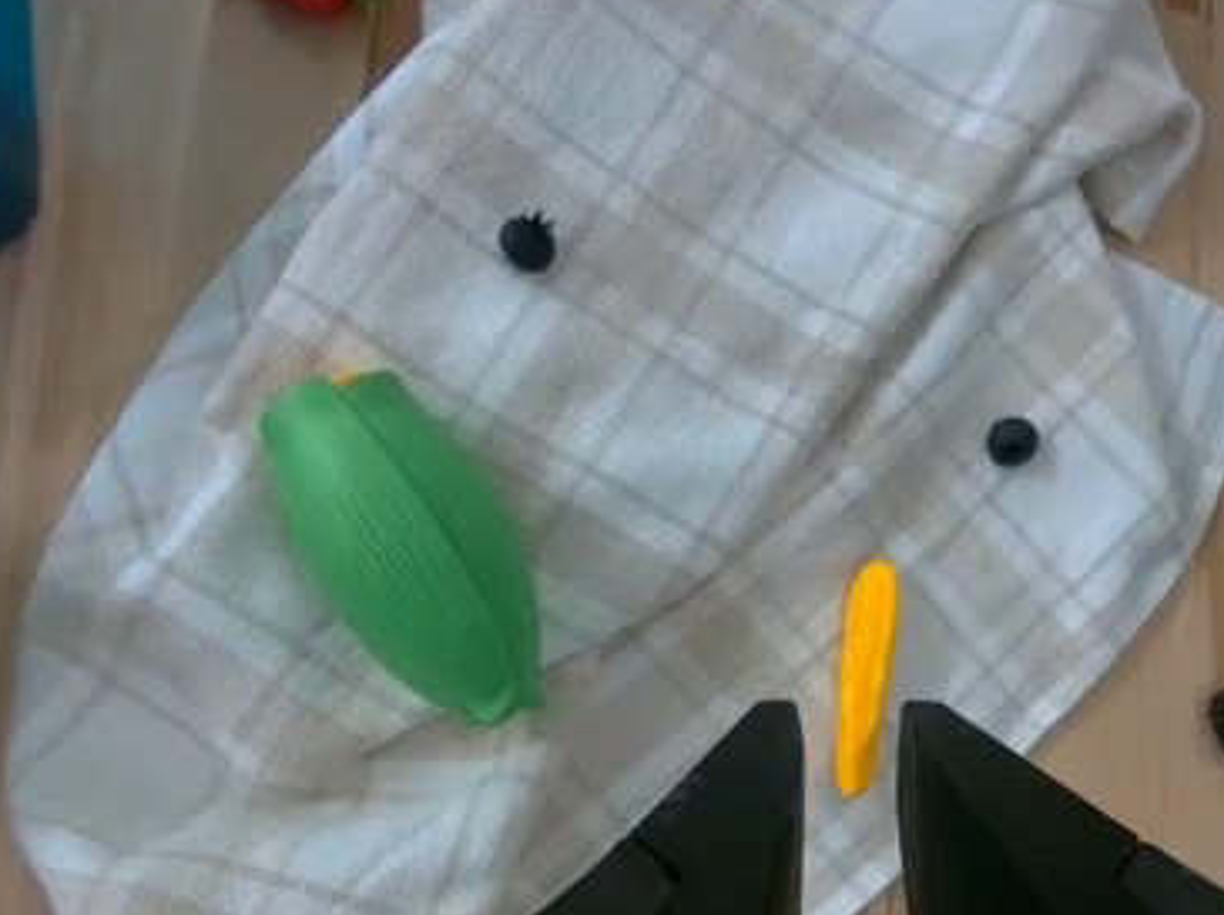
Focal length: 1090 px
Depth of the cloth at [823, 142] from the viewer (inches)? 13 in.
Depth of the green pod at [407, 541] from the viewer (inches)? 9 in.
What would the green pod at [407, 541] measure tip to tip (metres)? 0.09 m.
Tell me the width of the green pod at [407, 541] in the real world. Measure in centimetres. 4 cm.
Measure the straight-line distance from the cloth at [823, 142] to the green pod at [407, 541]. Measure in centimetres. 17 cm.
